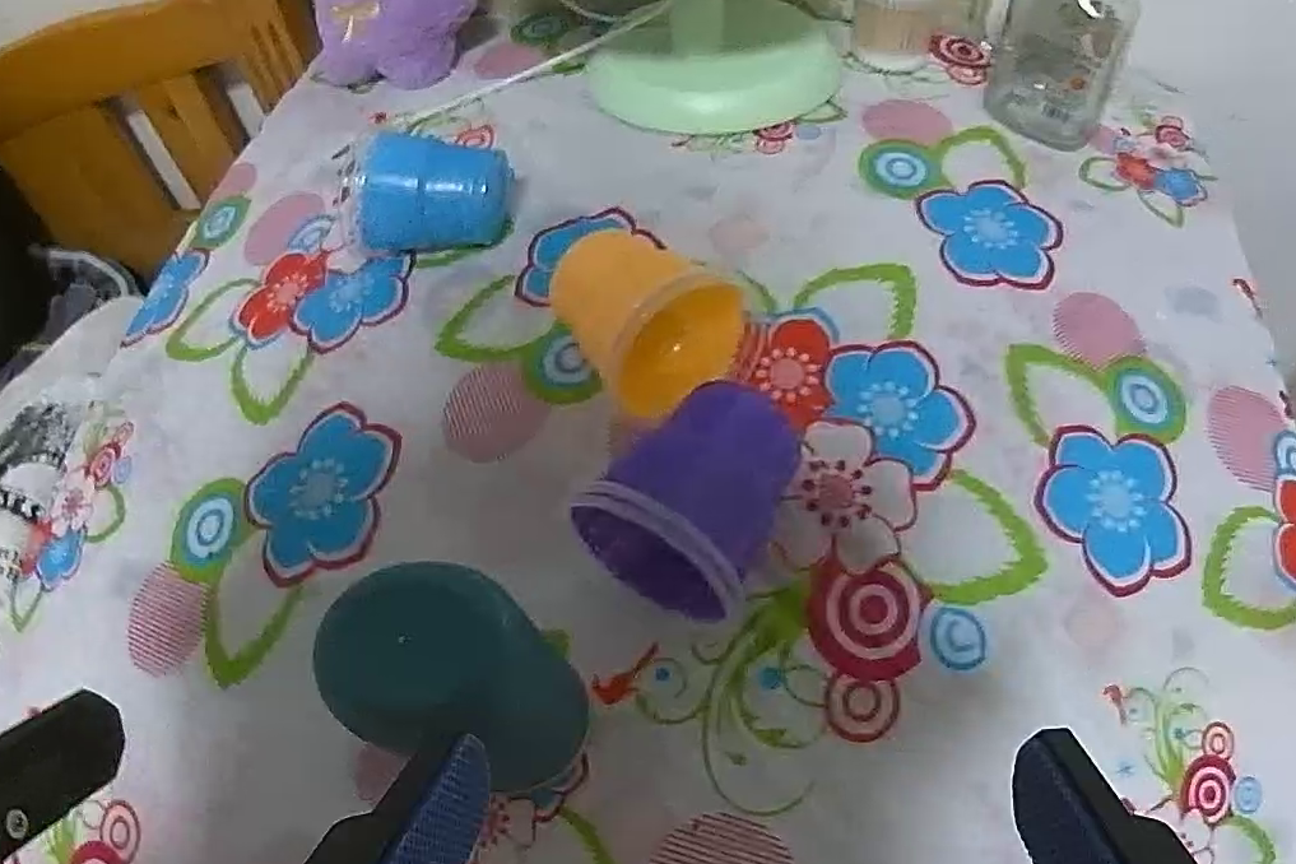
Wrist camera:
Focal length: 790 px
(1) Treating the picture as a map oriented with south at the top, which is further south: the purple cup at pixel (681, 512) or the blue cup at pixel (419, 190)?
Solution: the blue cup
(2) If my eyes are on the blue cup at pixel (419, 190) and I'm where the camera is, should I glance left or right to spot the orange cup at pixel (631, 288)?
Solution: right
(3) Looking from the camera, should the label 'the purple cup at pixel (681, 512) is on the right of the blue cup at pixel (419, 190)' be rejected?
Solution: no
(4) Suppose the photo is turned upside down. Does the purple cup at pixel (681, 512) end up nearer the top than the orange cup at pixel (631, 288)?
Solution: yes
